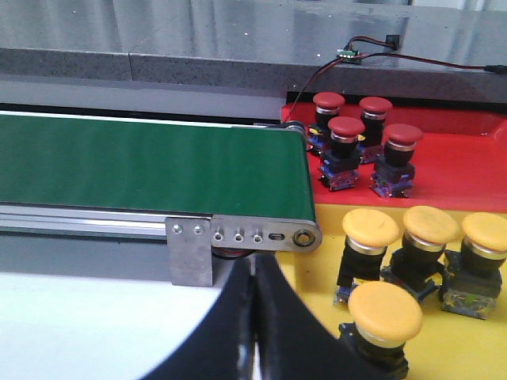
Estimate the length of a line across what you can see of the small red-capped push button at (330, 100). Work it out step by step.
True size ≈ 3.8 cm
Edges: (313, 100), (344, 100)
Apparent size = 344 - 313 = 31 px
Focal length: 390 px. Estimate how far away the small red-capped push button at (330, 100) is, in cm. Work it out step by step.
Depth = focal length × true size / apparent size = 390 × 3.8 / 31 = 47.8 cm
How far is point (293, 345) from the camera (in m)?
0.069
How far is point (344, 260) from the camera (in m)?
0.290
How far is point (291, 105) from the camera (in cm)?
56.9
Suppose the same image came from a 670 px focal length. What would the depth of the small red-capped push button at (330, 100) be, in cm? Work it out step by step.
Depth = focal length × true size / apparent size = 670 × 3.8 / 31 = 82.1 cm
